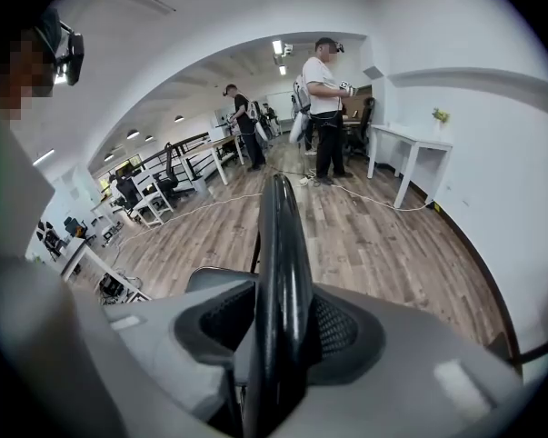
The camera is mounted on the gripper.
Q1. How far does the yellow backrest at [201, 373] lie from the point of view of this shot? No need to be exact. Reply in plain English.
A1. No yellow backrest in view, so I can't say.

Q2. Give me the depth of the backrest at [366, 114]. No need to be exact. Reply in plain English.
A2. In this image, the depth of the backrest at [366, 114] is roughly 1.6 m.

